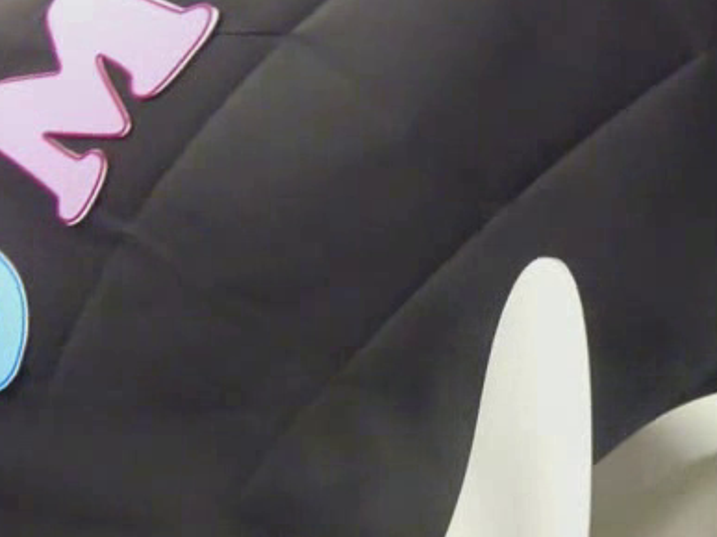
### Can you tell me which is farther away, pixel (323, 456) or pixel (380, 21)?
Pixel (323, 456)

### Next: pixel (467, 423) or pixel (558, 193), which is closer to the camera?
Pixel (558, 193)

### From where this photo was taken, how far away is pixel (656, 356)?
Approximately 87.3 cm

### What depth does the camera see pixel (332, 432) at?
Approximately 93.9 cm

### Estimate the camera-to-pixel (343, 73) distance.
Approximately 74.2 cm

